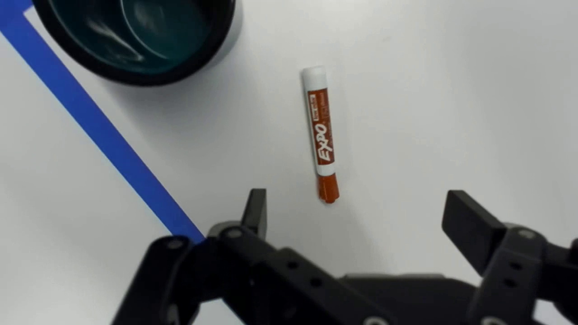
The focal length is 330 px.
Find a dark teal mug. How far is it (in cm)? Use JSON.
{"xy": [148, 40], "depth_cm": 24.8}
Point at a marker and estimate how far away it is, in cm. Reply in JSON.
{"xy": [321, 130], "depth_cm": 27.7}
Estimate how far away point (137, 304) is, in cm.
8.3
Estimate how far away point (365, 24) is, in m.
0.264
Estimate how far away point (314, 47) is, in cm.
26.7
